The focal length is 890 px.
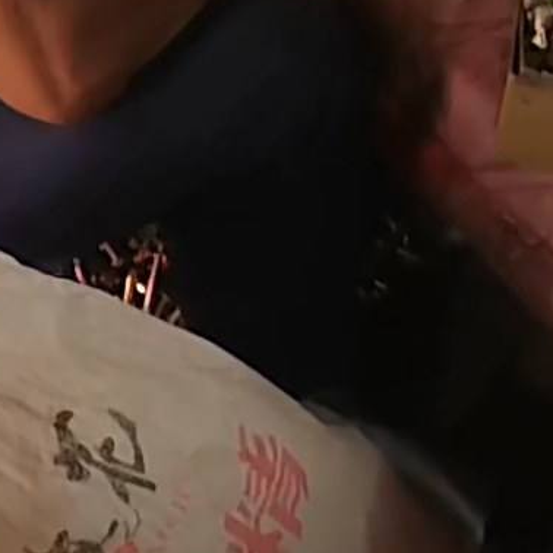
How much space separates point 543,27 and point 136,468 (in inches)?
12.06

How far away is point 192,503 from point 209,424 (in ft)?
0.183

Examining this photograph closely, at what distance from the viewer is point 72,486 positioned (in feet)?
1.200

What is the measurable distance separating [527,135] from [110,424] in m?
0.268

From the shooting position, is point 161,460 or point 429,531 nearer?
point 161,460

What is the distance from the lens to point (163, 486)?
402mm

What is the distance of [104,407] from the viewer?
407 millimetres

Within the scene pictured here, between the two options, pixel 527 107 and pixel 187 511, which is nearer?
pixel 187 511

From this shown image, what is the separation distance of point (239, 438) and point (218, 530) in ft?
0.175

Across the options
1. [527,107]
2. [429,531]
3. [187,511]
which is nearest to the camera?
[187,511]

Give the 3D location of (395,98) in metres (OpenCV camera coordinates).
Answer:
(0.080, -0.119, 0.596)

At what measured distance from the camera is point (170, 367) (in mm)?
455

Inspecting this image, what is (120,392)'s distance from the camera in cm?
41.8

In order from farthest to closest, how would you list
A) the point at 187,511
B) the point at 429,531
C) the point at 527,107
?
the point at 429,531 → the point at 527,107 → the point at 187,511

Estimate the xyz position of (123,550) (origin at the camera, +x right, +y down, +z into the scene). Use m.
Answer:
(-0.067, 0.119, 0.386)

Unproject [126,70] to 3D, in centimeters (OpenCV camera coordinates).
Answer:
(-8.3, -11.3, 48.8)

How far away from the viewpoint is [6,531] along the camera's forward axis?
1.084 ft

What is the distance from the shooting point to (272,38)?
50.4 centimetres

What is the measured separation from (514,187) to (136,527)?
0.977 feet

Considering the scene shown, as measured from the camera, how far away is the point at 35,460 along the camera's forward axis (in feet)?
1.180

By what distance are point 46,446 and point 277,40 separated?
265mm

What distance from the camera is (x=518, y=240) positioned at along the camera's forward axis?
0.533 metres

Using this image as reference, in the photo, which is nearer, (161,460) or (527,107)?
(161,460)
